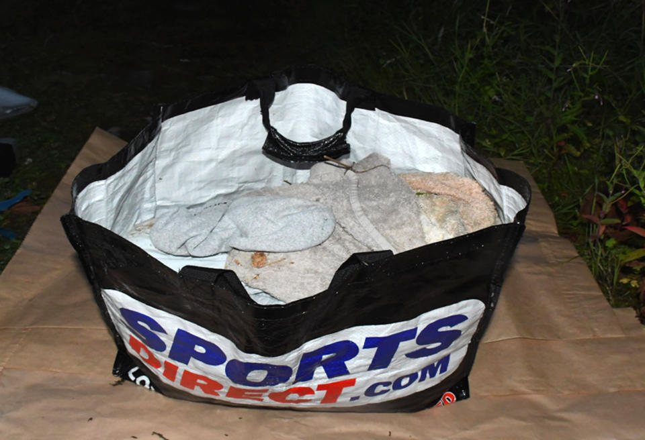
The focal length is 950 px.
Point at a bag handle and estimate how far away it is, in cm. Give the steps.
Position in the image: (314, 147)
Edges: (276, 73), (335, 157)
Size in the image = √((335 − 276)² + (157 − 73)²) = 103 px
Real size ≈ 12.0 cm
Distance from the camera = focal length × real size ÷ size in the image = 950 × 12.0 ÷ 103 = 110.7 cm
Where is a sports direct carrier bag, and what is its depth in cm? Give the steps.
Position in the image: (300, 247)
Edges: (68, 237), (512, 247)
Size in the image = √((512 − 68)² + (247 − 237)²) = 444 px
Real size ≈ 47.0 cm
Distance from the camera = focal length × real size ÷ size in the image = 950 × 47.0 ÷ 444 = 100.6 cm
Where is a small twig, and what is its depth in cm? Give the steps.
Position in the image: (352, 166)
Edges: (322, 156), (388, 168)
Size in the image = √((388 − 322)² + (168 − 156)²) = 67 px
Real size ≈ 7.6 cm
Distance from the camera = focal length × real size ÷ size in the image = 950 × 7.6 ÷ 67 = 107.8 cm
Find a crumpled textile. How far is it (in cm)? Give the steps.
Position in the image: (355, 230)
Edges: (249, 285), (405, 183)
Size in the image = √((405 − 249)² + (285 − 183)²) = 186 px
Real size ≈ 20.1 cm
Distance from the camera = focal length × real size ÷ size in the image = 950 × 20.1 ÷ 186 = 102.7 cm
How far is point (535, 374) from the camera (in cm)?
104.0
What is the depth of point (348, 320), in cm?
89.0
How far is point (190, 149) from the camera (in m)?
1.11
